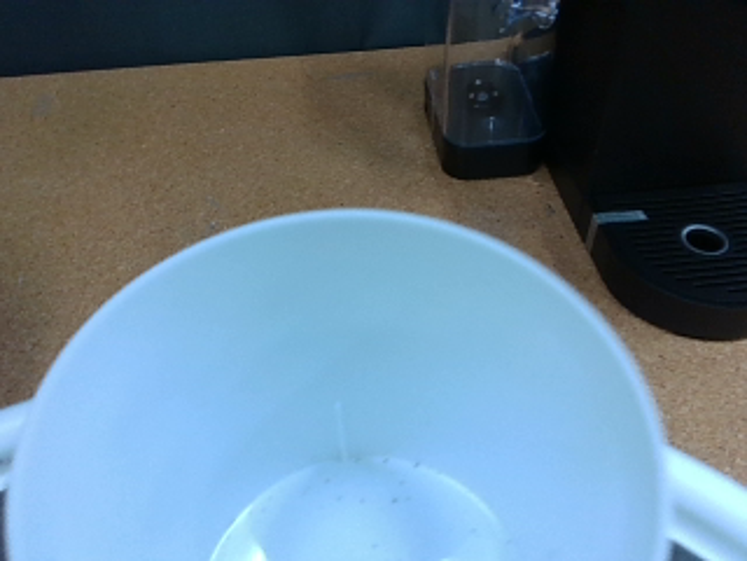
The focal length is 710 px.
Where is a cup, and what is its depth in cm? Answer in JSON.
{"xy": [351, 398], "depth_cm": 13.6}
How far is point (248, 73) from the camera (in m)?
0.649
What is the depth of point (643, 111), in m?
0.429
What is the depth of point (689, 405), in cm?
39.0
